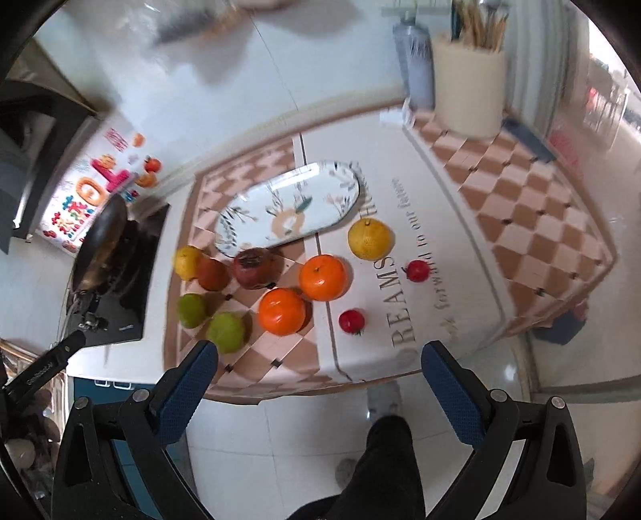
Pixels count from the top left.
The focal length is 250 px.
**Question:** Need depth of the point at (472, 160) from the camera. I need it in m.
**Answer:** 0.333

**Question:** Find the checked cloth. Give the pixel, then the depth in m.
**Answer:** (521, 224), 0.266 metres

**Question:** Give the pixel coordinates of the cream utensil holder.
**Answer:** (469, 88)

**Question:** How far back is the point at (375, 399) relative to the dark red fruit at (257, 267), as seen by the camera? I need it in m.
**Answer:** 0.579

**Question:** Find an empty oval patterned plate. Give the pixel, then the depth in m.
**Answer:** (289, 208), 0.399 metres

**Question:** What depth would a depth sensor at the camera report for the point at (485, 178)? I need it in m.
**Answer:** 0.313

